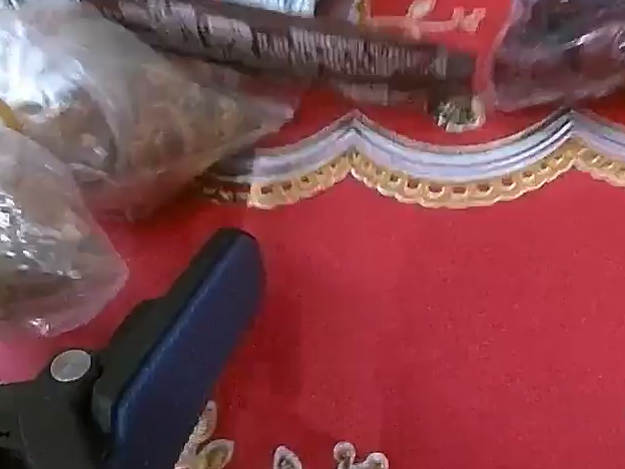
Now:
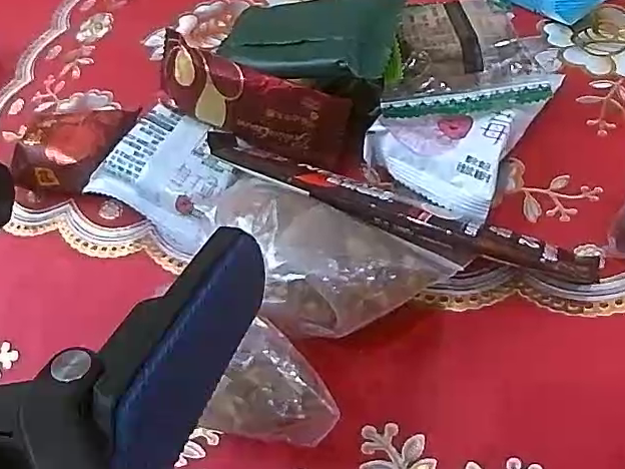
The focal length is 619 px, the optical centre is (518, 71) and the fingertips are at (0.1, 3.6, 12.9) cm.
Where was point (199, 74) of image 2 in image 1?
out of view
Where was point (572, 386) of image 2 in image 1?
[434, 323]
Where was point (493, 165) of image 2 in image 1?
out of view
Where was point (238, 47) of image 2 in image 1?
out of view
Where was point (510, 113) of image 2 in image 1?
out of view
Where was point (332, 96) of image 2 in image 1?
out of view
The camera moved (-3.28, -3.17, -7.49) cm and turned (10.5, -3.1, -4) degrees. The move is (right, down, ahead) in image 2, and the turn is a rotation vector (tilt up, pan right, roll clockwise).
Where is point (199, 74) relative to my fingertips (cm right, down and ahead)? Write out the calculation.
Same point in image 1: out of view, so can't triangulate
Estimated depth ≈ 21.9 cm
Right of the camera ≈ -12.5 cm
Down from the camera ≈ 0.1 cm
Offset = (right, down, depth) - fingertips = (-12.5, 0.1, 21.9) - (0.1, 3.6, 12.9) = (-12.6, -3.5, 9.0) cm
Between the fingers? no
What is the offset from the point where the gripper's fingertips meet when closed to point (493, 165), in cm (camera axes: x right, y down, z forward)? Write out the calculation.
Same point in image 1: out of view, so can't triangulate
Estimated depth ≈ 22.2 cm
Right of the camera = (x - centre x) * depth / focal length = (493 - 518) * 22.2 / 619 = -0.9 cm
Down from the camera = (y - centre y) * depth / focal length = (165 - 71) * 22.2 / 619 = 3.4 cm
Offset = (right, down, depth) - fingertips = (-0.9, 3.4, 22.2) - (0.1, 3.6, 12.9) = (-1.0, -0.2, 9.3) cm
Between the fingers? no
